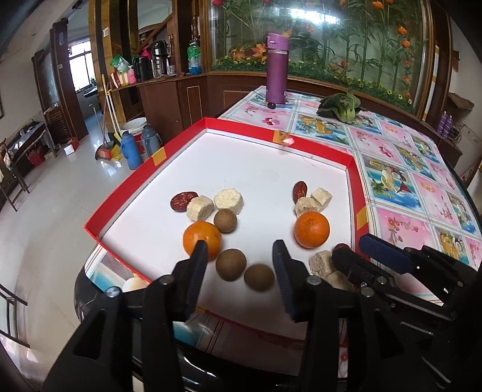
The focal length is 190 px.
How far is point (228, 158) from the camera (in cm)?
26.4
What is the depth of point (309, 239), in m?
0.150
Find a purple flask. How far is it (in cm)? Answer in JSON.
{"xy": [276, 44], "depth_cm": 36.7}
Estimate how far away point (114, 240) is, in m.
0.162
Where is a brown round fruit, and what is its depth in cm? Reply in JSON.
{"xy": [231, 260], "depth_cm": 13.7}
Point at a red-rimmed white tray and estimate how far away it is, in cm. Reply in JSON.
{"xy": [214, 155], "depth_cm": 26.8}
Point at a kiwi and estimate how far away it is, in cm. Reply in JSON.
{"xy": [258, 276], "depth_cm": 13.5}
